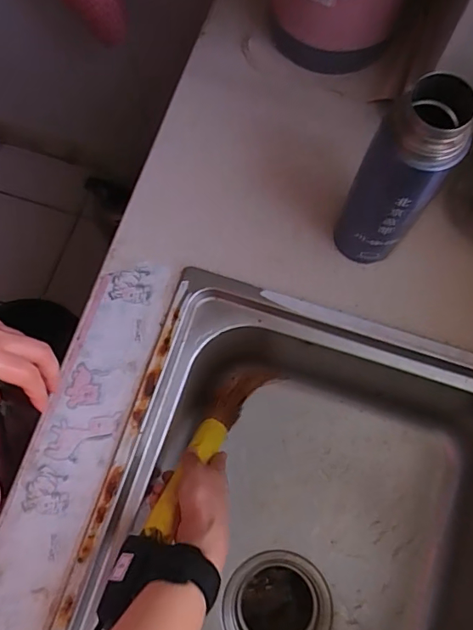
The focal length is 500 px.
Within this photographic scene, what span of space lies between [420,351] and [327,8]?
1.176ft

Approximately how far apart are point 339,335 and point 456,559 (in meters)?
0.35

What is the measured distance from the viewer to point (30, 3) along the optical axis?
0.94 meters

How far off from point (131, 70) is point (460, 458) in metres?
1.03

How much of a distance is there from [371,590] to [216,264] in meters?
0.46

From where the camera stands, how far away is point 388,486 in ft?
2.14

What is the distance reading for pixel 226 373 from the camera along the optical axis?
0.66 meters

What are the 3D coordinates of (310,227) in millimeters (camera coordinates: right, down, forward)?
(81, -96, 546)

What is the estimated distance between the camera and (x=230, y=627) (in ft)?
2.02

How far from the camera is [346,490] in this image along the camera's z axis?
2.156 ft

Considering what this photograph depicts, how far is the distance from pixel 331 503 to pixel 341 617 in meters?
0.14

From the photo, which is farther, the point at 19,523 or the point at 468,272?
the point at 468,272

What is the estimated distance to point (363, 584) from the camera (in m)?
0.63

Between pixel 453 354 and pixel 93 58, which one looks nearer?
pixel 453 354

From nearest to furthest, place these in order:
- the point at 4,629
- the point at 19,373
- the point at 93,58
1. the point at 19,373
2. the point at 4,629
3. the point at 93,58

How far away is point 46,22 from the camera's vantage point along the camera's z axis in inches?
39.14

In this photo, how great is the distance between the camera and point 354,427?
0.67 m

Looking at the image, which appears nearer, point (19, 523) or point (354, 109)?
point (19, 523)

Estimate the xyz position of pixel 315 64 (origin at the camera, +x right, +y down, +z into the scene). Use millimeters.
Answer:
(94, -299, 601)

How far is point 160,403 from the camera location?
1.638 feet

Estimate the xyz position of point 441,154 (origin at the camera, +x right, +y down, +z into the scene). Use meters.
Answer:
(0.144, -0.113, 0.352)

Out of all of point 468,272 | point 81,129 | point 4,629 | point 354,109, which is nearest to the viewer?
point 4,629

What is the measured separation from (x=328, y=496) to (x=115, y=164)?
43.84 inches
